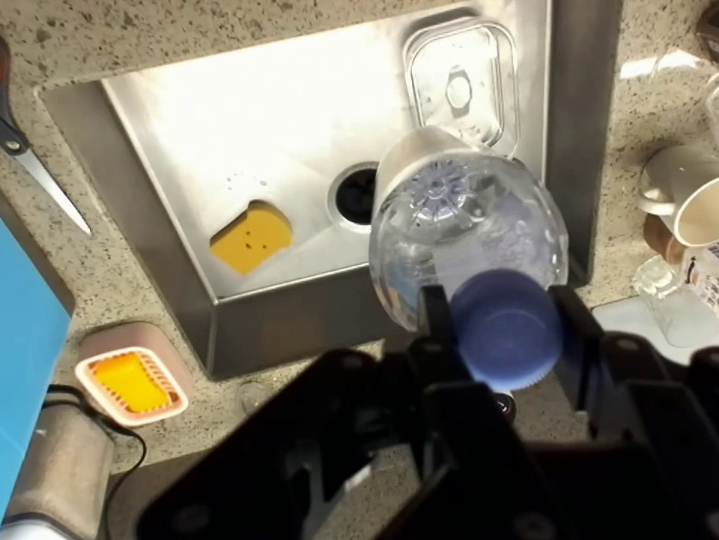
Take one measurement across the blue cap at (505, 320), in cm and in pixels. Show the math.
True span ≈ 3.3 cm
Edges: (495, 269), (519, 388)
Span in pixels = sqrt((519 - 495)^2 + (388 - 269)^2) = 121 px
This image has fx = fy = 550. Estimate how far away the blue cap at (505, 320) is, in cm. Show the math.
Depth = focal length * true span / span in pixels = 550 * 3.3 / 121 = 15.0 cm
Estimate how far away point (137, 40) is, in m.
0.441
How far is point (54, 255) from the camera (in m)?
0.528
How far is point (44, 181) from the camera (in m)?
0.479
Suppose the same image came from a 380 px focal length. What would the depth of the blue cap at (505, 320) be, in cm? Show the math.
Depth = focal length * true span / span in pixels = 380 * 3.3 / 121 = 10.4 cm
